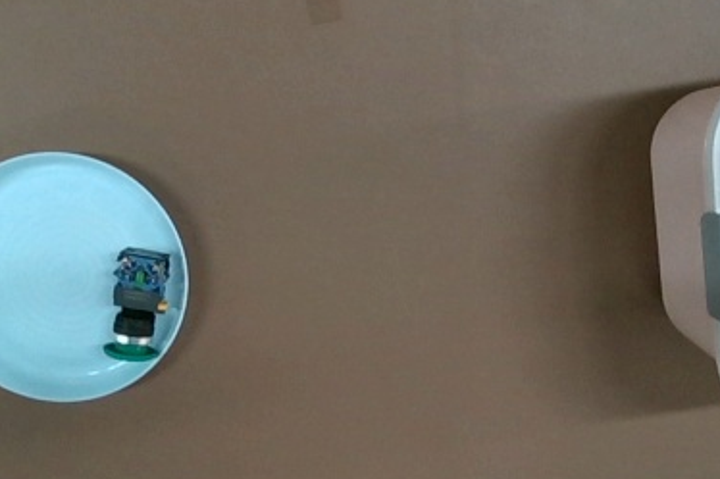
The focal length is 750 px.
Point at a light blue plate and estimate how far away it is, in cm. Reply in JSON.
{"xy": [31, 237], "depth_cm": 55.1}
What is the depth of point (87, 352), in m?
0.565
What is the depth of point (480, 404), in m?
0.590
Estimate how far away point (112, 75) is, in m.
0.538
